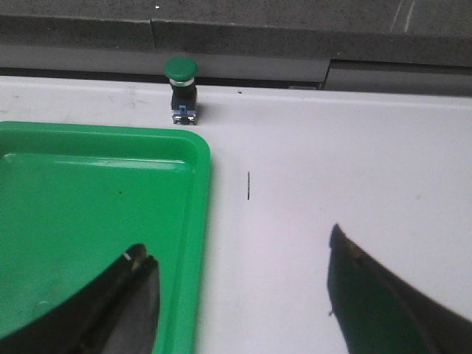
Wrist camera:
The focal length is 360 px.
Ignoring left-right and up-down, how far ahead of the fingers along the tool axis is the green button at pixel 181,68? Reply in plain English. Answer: The gripper's remaining advance to be level with the green button at pixel 181,68 is 32.0cm.
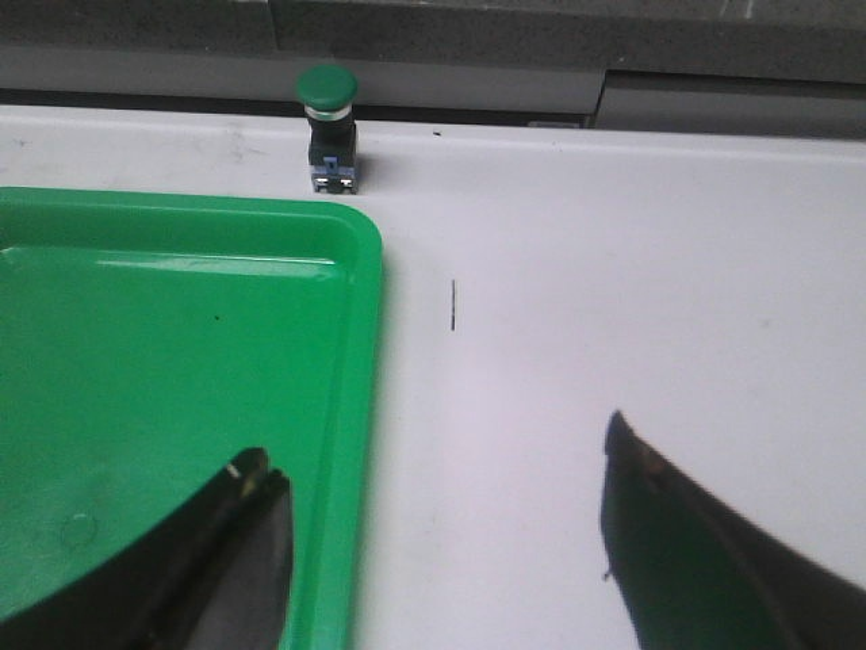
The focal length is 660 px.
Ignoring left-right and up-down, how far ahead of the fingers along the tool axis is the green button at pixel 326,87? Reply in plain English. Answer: The gripper's remaining advance to be level with the green button at pixel 326,87 is 31.9cm.
